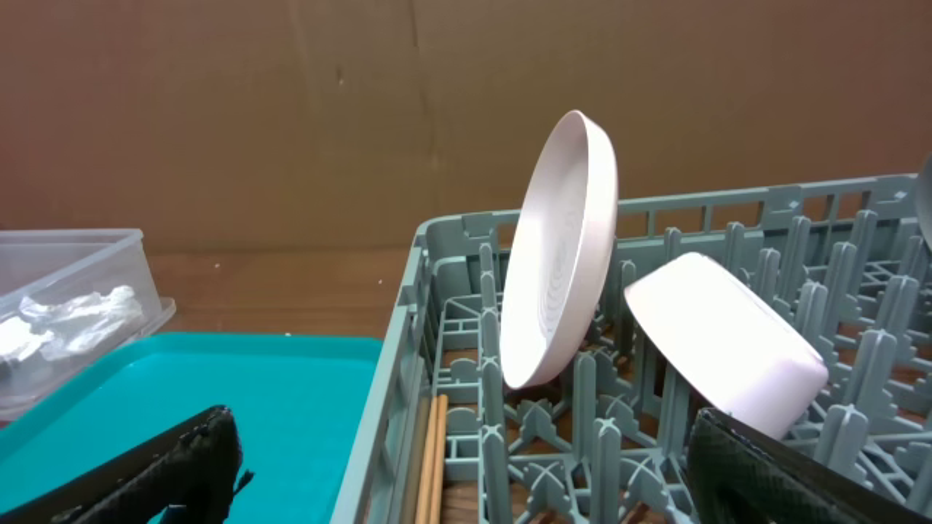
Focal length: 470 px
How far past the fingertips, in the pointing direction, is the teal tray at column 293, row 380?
~26.1 cm.
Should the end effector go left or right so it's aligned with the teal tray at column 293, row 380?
Left.
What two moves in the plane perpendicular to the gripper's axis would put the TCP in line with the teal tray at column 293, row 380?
Left 15.0 cm; down 19.8 cm.
